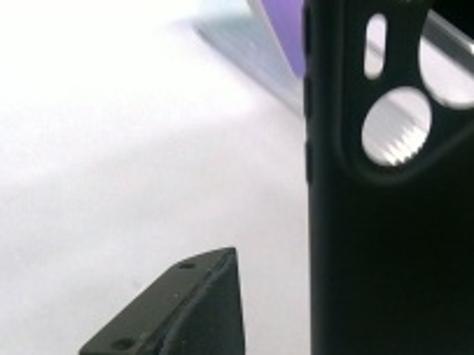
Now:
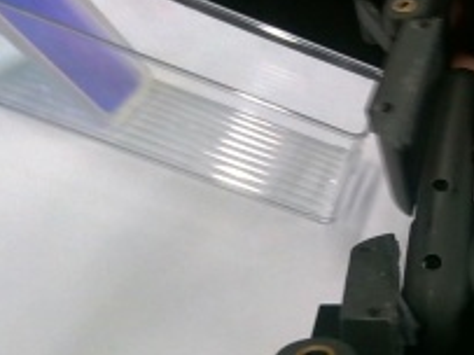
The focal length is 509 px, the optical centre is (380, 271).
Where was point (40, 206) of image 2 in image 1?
[209, 134]
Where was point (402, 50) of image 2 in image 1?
moved
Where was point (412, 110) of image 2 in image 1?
moved
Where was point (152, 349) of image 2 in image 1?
[250, 291]
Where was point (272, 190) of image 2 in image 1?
hidden
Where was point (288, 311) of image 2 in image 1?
hidden
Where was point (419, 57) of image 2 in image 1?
moved
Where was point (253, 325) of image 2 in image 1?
hidden
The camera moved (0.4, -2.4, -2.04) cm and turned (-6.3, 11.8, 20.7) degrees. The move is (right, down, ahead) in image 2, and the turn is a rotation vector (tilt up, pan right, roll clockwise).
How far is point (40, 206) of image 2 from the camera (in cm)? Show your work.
Same point in image 1: (209, 134)
Lens distortion: small
With the camera's turn undone = (209, 134) rotated by (6.3, -11.8, -20.7) degrees = (20, 155)
Parallax in y = 155 − 206 = -51 px
Pixels from centre = 155 − 271 = -116 px
Depth = (focal length × move down − pixels from centre × move ahead) / parallax = (509 × (-2.4) − (-116) × (-2.04)) / (-51) = (-1221.6 − 236.64) / (-51) = -1458.24 / (-51) = 28.6 cm
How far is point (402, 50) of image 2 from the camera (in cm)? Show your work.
Same point in image 1: it moved, so can't triangulate
Depth by eye ≈ 12.8 cm
